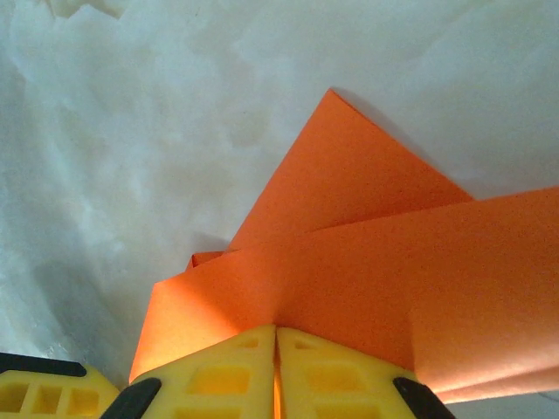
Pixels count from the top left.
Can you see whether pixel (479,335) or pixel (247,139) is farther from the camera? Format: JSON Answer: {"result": "pixel (247,139)"}
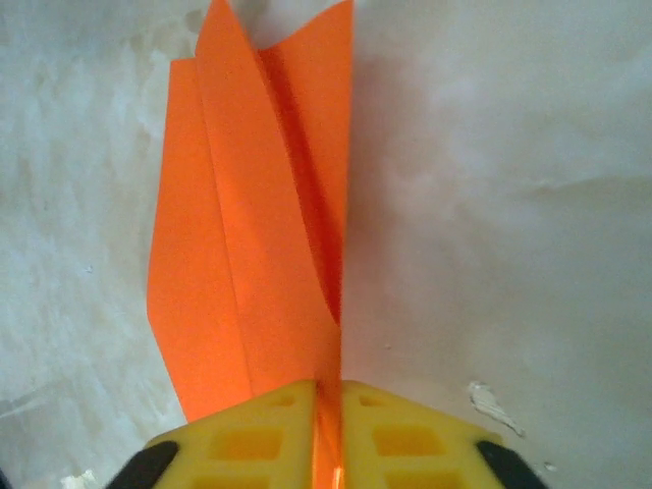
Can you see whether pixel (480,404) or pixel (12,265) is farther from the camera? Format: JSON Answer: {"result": "pixel (12,265)"}
